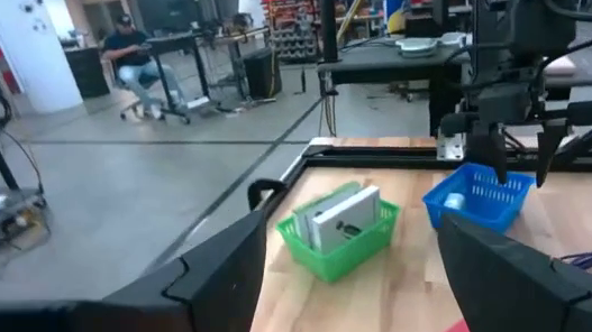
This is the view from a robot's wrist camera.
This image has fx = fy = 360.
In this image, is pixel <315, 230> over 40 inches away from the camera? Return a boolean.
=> false
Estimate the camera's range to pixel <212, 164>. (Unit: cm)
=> 308.9 centimetres
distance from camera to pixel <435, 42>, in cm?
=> 103.6 centimetres
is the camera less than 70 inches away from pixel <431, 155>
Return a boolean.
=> true
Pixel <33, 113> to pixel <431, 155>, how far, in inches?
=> 240.2 inches
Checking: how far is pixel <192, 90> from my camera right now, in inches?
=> 181.4 inches
